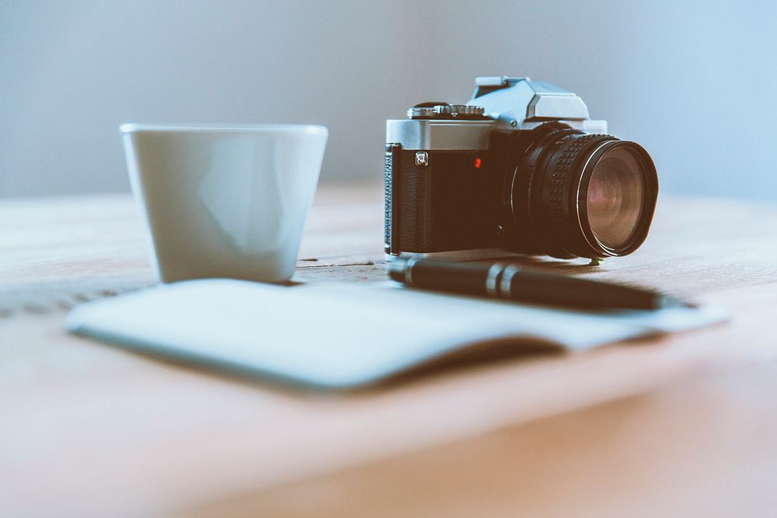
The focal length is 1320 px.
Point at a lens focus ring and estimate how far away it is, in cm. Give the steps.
Pixel: (563, 177)
Endpoints: (562, 250), (574, 133)
Size in pixels = √((574 - 562)² + (250 - 133)²) = 118 px
Actual size ≈ 5.8 cm
Depth = focal length · actual size / size in pixels = 1320 · 5.8 / 118 = 64.9 cm
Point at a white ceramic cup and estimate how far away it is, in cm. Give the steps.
Pixel: (224, 196)
Endpoints: (132, 189), (311, 200)
Size in pixels = √((311 - 132)² + (200 - 189)²) = 179 px
Actual size ≈ 7.8 cm
Depth = focal length · actual size / size in pixels = 1320 · 7.8 / 179 = 57.5 cm
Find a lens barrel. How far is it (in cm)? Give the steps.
Pixel: (578, 194)
Endpoints: (505, 188), (656, 200)
Size in pixels = √((656 - 505)² + (200 - 188)²) = 151 px
Actual size ≈ 7.7 cm
Depth = focal length · actual size / size in pixels = 1320 · 7.7 / 151 = 67.3 cm
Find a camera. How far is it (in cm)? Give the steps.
Pixel: (513, 176)
Endpoints: (385, 169), (656, 185)
Size in pixels = √((656 - 385)² + (185 - 169)²) = 271 px
Actual size ≈ 13.9 cm
Depth = focal length · actual size / size in pixels = 1320 · 13.9 / 271 = 67.7 cm
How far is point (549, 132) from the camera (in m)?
0.697
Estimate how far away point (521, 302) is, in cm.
52.5
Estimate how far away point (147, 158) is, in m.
0.561
